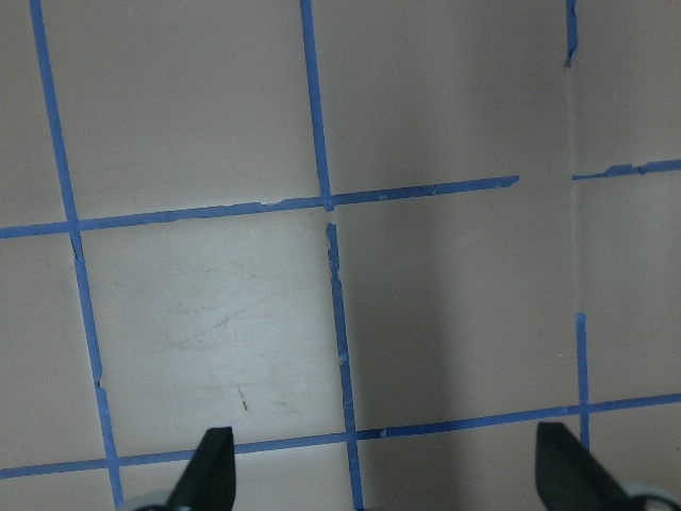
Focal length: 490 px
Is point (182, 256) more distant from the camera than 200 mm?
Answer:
Yes.
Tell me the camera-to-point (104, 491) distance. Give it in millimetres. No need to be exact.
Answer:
About 500 mm.
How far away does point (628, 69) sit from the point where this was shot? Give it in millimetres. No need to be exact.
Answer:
About 466 mm.
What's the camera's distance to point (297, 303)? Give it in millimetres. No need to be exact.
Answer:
About 483 mm.
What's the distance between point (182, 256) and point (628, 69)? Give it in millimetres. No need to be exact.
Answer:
About 459 mm.
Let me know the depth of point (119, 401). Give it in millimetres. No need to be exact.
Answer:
About 489 mm.
